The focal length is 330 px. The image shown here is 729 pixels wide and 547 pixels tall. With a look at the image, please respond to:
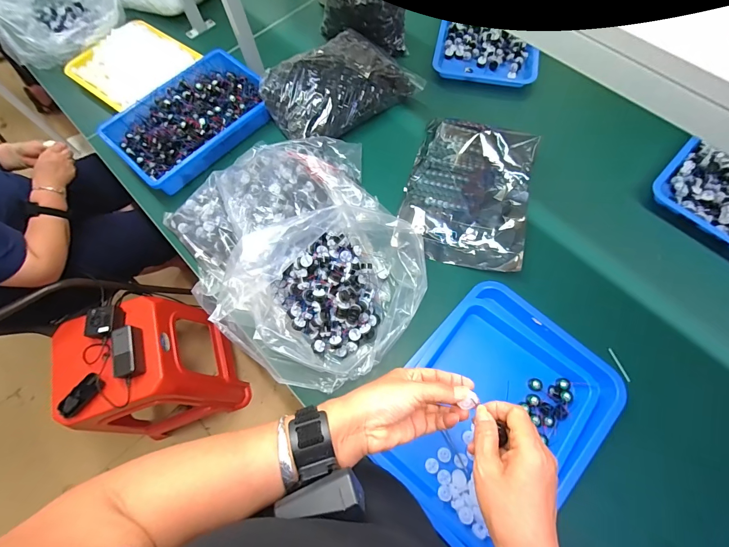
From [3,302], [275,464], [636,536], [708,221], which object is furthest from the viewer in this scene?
[3,302]

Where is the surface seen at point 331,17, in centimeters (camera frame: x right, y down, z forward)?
(-8.7, -68.6, 87.8)

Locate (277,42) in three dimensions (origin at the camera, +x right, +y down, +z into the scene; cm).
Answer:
(-27.1, -71.7, 101.9)

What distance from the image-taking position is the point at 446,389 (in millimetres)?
329

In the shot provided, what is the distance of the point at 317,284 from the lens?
23.00 inches

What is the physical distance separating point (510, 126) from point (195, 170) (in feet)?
2.652

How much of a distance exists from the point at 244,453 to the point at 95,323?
2.918 feet

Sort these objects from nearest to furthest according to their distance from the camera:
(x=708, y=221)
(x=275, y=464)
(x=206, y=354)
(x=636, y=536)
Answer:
(x=275, y=464) < (x=636, y=536) < (x=708, y=221) < (x=206, y=354)

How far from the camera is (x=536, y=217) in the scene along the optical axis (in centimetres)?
90.2

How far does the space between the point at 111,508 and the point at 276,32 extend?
3.909ft

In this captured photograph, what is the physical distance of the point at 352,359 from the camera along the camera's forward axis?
0.594m

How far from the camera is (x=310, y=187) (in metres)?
0.632

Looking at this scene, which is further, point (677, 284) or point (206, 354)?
point (206, 354)

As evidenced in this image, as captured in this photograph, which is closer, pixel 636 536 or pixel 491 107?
pixel 636 536

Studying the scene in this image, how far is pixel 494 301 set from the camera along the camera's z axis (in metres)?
0.617

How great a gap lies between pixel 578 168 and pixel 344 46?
64.8 cm

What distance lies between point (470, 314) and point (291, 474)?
0.435 metres

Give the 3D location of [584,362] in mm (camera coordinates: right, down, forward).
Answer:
(378, 152, 561)

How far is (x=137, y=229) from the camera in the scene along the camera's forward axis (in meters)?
1.102

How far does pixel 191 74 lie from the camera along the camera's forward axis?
0.839m

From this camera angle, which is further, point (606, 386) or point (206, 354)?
point (206, 354)

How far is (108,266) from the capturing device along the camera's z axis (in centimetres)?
101.9

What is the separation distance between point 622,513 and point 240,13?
1226 mm
